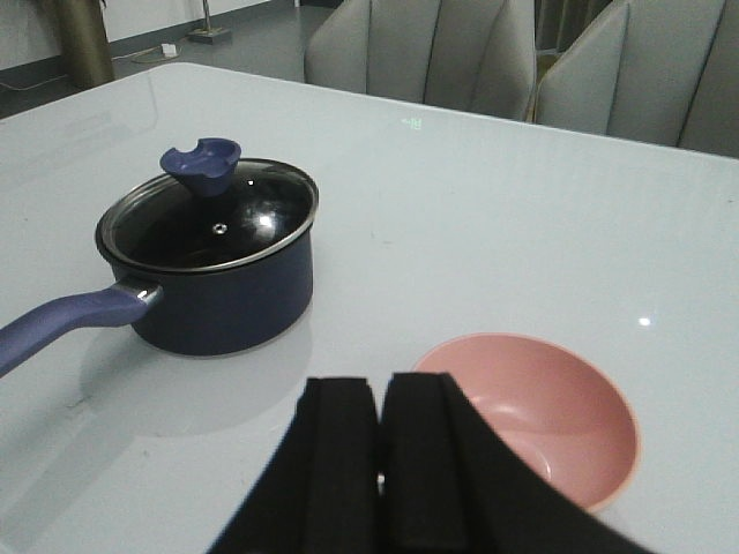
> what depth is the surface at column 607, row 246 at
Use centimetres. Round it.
59
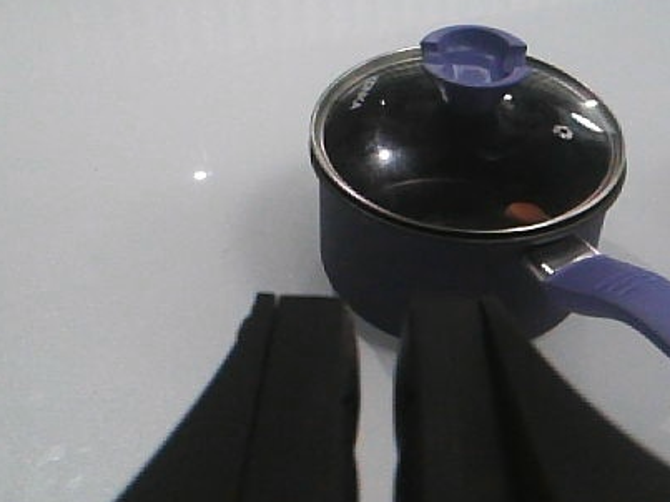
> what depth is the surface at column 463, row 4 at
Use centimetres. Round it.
79
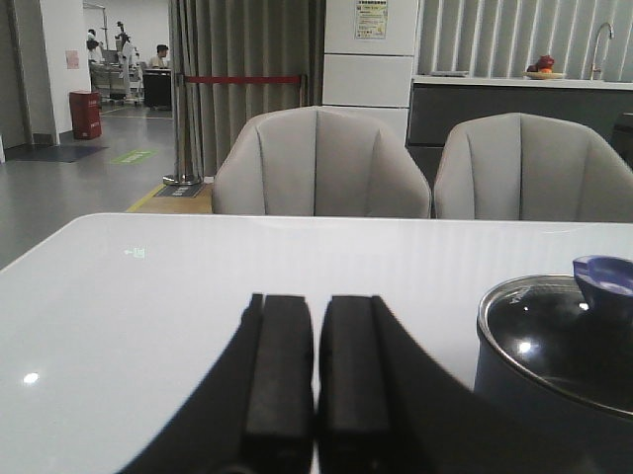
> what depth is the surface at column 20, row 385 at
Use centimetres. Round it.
42
